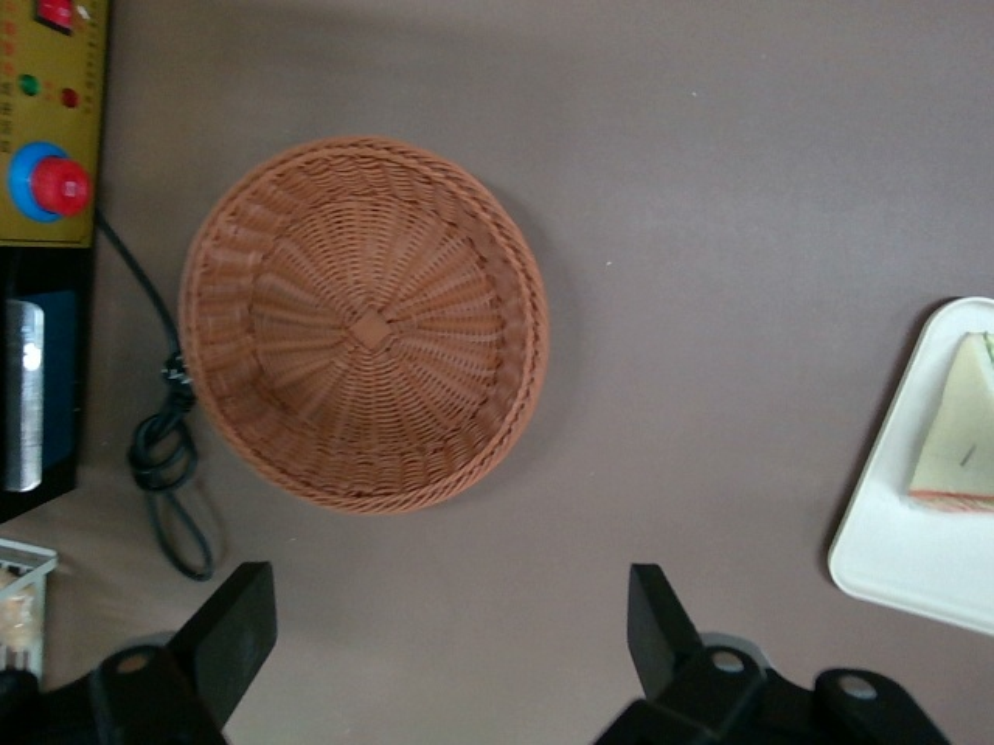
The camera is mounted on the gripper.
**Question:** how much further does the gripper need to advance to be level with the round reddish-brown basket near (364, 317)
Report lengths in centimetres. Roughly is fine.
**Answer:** 35

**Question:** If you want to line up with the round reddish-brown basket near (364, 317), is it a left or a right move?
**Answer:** left

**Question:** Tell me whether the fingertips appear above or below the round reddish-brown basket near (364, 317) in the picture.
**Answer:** below

